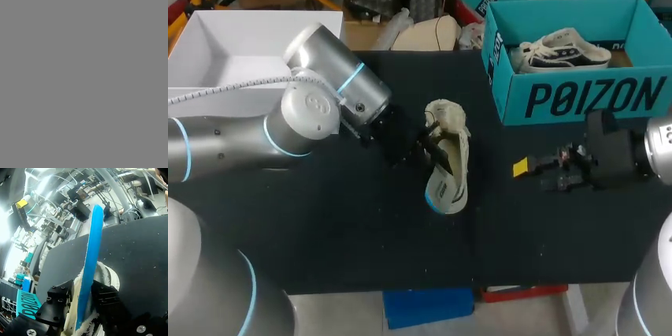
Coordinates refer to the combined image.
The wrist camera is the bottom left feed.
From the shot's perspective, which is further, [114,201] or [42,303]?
[114,201]

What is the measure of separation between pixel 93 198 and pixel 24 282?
155.05 inches

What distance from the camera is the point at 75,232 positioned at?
190.7 centimetres

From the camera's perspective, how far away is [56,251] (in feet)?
1.442

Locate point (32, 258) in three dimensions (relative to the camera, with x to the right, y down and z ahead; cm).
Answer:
(-175.9, 19.4, 205.4)

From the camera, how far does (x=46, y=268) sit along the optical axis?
0.443m

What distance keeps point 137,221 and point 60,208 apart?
2252 millimetres

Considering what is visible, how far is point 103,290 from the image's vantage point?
74 millimetres

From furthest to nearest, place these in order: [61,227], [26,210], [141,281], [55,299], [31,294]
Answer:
1. [61,227]
2. [31,294]
3. [26,210]
4. [141,281]
5. [55,299]

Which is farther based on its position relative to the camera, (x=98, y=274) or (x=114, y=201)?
(x=114, y=201)

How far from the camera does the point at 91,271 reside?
0.072 m

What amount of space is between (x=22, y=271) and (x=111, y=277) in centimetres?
621.9

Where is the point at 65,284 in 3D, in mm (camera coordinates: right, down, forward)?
(-24, 44, 91)

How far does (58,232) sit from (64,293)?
2407 mm

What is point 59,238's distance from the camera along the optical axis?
289.1cm

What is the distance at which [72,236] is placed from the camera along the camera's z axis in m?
1.937

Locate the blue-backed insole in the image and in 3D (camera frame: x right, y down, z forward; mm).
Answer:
[90,262], at (7, 10, 71)

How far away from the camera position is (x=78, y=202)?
181.9cm
